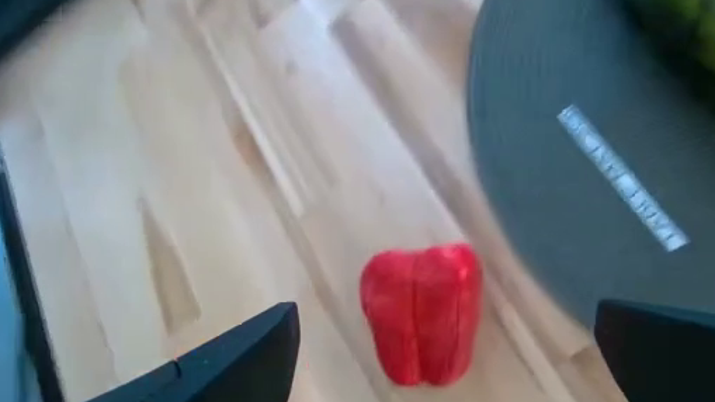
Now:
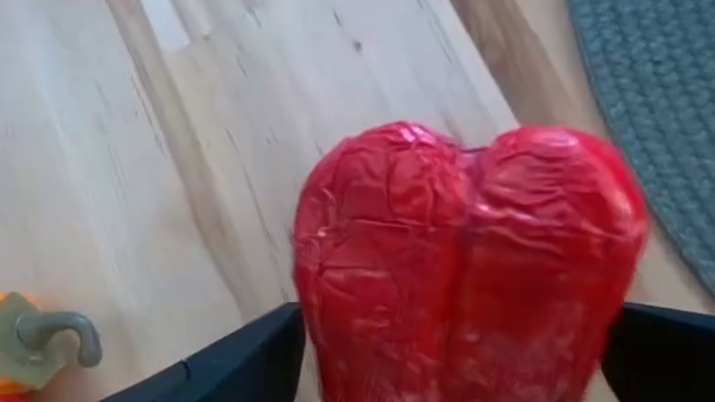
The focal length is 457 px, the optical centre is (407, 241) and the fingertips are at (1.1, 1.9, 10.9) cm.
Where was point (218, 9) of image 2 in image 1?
[319, 191]
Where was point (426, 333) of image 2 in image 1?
[407, 322]
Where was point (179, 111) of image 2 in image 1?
[304, 243]
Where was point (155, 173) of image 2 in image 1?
[295, 272]
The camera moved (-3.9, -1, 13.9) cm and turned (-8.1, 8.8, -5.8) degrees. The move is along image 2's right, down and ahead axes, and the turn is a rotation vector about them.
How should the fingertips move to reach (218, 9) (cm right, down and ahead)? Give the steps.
In image 1: (319, 191)
Lens distortion: small
With the camera's turn undone = (319, 191) rotated by (8.1, -8.8, 5.8) degrees = (249, 107)
Parallax in y = 107 − 9 = 98 px
Pixels from centre = 107 − 241 = -134 px
Depth = (focal length × move down − pixels from centre × move ahead) / parallax = (457 × (-1) − (-134) × 13.9) / 98 = (-457 − (-1862.6)) / 98 = 1405.6 / 98 = 14.3 cm
Right of the camera ≈ -6.0 cm
Down from the camera ≈ -7.4 cm
From the fingertips = (right, down, depth) − fingertips = (-6.0, -7.4, 14.3) − (1.1, 1.9, 10.9) = (-7.1, -9.3, 3.4) cm
Is that point where the fingertips would close? no
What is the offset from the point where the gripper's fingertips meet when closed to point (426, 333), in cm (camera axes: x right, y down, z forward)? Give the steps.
In image 1: (407, 322)
Lens distortion: small
With the camera's turn undone = (407, 322) rotated by (8.1, -8.8, 5.8) degrees = (332, 253)
Parallax in x = 332 − 426 = -94 px
Pixels from centre = 332 − 407 = -75 px
Depth = (focal length × move right − pixels from centre × move ahead) / parallax = (457 × (-3.9) − (-75) × 13.9) / (-94) = (-1782.3 − (-1042.5)) / (-94) = -739.8 / (-94) = 7.9 cm
Right of the camera = (x − centre x) × depth / focal length = (426 − 407) × 7.9 / 457 = 0.3 cm
Down from the camera = (y − centre y) × depth / focal length = (333 − 241) × 7.9 / 457 = 1.6 cm
From the fingertips = (right, down, depth) − fingertips = (0.3, 1.6, 7.9) − (1.1, 1.9, 10.9) = (-0.8, -0.3, -3.0) cm
Is that point where the fingertips would close? maybe
